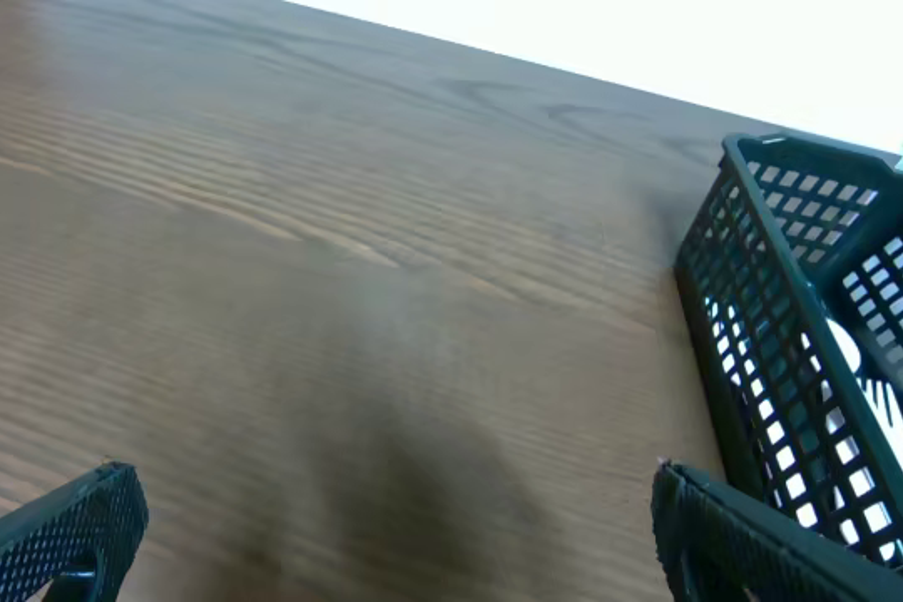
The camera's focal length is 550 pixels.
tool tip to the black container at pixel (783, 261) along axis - 15 cm
